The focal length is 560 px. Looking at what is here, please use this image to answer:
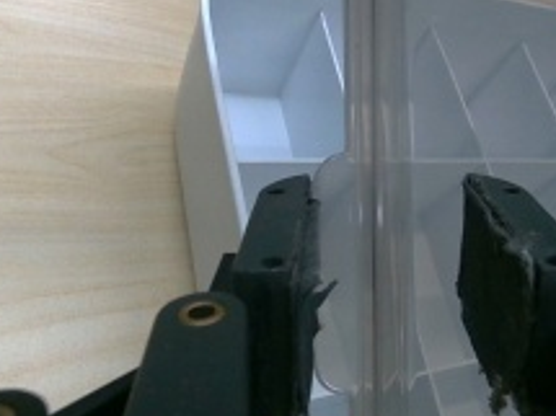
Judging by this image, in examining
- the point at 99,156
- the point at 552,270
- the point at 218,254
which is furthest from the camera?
the point at 99,156

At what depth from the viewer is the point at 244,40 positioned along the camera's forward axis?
0.787 ft

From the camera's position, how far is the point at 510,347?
78mm

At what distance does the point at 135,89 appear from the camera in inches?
10.12

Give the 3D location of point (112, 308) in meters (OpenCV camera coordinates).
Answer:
(-0.059, 0.037, 0.215)

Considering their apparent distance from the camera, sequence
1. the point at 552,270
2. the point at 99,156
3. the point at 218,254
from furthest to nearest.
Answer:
the point at 99,156 → the point at 218,254 → the point at 552,270

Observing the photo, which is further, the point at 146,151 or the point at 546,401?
the point at 146,151

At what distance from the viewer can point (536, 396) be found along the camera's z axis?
0.245 feet

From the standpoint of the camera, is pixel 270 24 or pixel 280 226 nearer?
pixel 280 226

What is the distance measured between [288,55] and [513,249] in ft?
0.64

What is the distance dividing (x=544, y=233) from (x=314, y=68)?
178 mm

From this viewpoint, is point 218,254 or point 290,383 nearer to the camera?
point 290,383

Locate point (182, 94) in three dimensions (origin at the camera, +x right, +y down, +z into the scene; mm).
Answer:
(-38, -46, 231)

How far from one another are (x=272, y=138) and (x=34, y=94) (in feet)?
0.33

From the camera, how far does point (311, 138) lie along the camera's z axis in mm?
251

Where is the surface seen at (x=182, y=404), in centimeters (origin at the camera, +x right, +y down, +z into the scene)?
(-0.9, 1.9, 5.8)

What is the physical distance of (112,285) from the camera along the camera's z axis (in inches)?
8.59

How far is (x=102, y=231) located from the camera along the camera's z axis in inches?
8.88

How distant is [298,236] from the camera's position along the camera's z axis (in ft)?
0.28

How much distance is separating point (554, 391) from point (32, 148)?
8.26 inches

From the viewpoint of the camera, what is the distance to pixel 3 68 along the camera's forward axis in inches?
9.40
